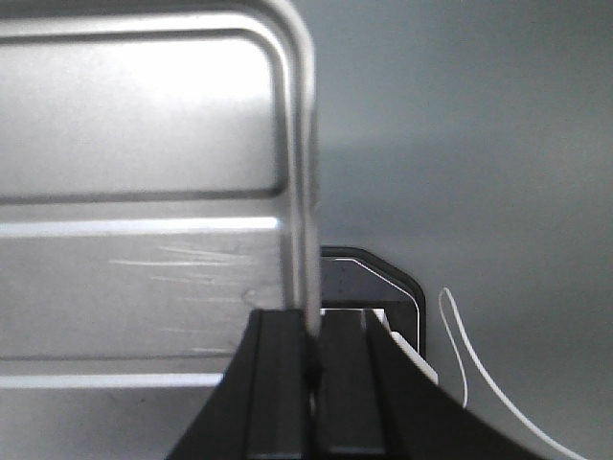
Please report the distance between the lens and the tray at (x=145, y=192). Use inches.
~4.6 inches
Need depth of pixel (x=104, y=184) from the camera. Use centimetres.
~11.6 centimetres
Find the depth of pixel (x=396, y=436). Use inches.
~2.9 inches
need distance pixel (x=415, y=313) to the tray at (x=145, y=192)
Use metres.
~0.872 metres
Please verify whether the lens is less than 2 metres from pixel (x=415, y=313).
yes
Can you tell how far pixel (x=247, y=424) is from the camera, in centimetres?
~7.8 centimetres
